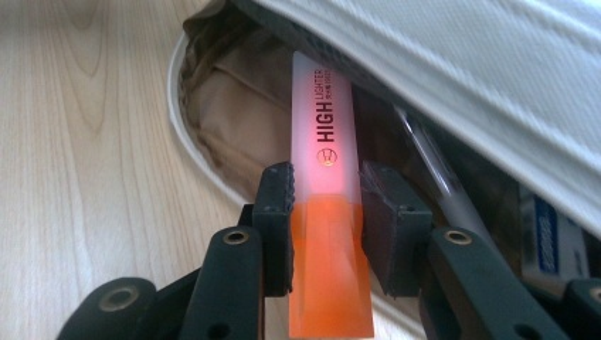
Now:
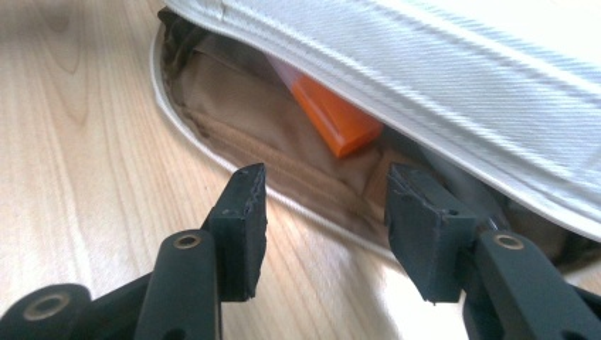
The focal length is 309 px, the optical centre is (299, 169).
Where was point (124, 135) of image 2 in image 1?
[138, 149]
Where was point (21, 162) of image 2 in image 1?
[33, 166]
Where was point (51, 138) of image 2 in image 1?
[65, 143]
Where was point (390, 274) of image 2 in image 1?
[392, 327]
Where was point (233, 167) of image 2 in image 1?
[245, 197]
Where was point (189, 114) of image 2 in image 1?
[203, 138]
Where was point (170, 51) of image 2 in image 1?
[190, 66]
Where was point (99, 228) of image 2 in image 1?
[106, 246]
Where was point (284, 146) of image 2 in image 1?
hidden
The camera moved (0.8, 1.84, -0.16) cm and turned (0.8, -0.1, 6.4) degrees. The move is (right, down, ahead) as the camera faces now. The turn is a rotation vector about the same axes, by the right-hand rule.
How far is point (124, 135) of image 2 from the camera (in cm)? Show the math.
Same point in image 1: (138, 149)
Lens distortion: small
Without the rotation = (138, 149) rotated by (-0.8, 0.1, -6.4) degrees = (138, 171)
Shift in y = 171 - 135 = 36 px
Pixels from centre = 171 - 169 = 2 px
Depth = (focal length * move down - pixels from centre * move ahead) / shift = (309 * 1.84 - 2 * (-0.16)) / 36 = (568.56 - (-0.32)) / 36 = 568.88 / 36 = 15.8 cm
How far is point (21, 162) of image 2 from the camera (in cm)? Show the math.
Same point in image 1: (33, 166)
Lens distortion: small
Without the rotation = (33, 166) rotated by (-0.8, 0.1, -6.4) degrees = (35, 200)
Shift in y = 200 - 162 = 38 px
Pixels from centre = 200 - 169 = 31 px
Depth = (focal length * move down - pixels from centre * move ahead) / shift = (309 * 1.84 - 31 * (-0.16)) / 38 = (568.56 - (-4.96)) / 38 = 573.52 / 38 = 15.1 cm
